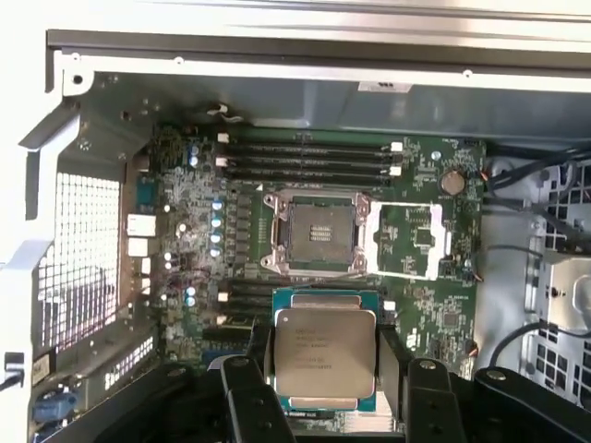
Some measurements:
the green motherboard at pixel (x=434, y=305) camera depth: 328 mm
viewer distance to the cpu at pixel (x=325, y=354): 151 mm
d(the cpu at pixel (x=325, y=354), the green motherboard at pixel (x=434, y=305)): 210 mm
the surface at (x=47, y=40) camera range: 175 mm
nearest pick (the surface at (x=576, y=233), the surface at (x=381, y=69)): the surface at (x=381, y=69)
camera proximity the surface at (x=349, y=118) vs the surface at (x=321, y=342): the surface at (x=321, y=342)
